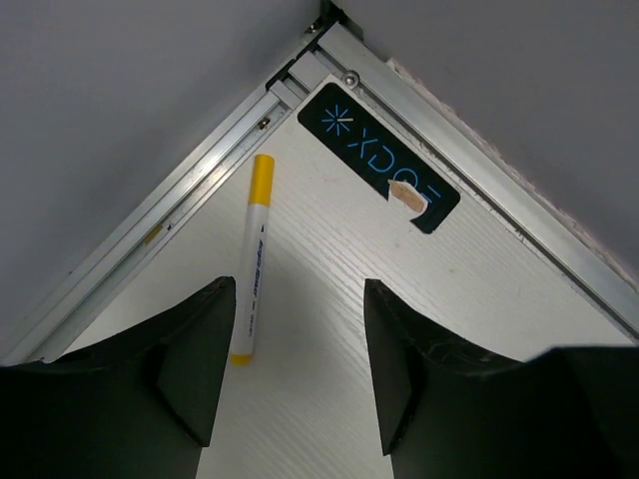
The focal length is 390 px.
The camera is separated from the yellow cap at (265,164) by 24 cm.
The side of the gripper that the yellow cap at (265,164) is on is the left.
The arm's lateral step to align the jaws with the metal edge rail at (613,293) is 21 cm to the right.
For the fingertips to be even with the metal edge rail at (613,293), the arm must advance 6 cm.
